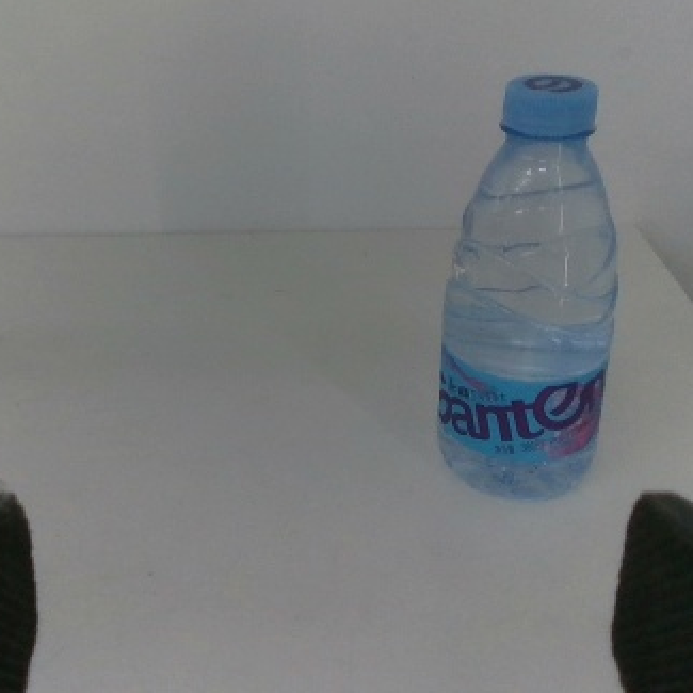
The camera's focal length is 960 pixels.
(1) If this picture were projected onto a translucent screen, which side would the bottle at pixel (527, 316) be on for someone watching from behind it: left or right?
Solution: left
(2) Suppose a life-size photo of the bottle at pixel (527, 316) is scaled to the real-world size of the blue cap at pixel (553, 99). Does it get reduced?
Solution: yes
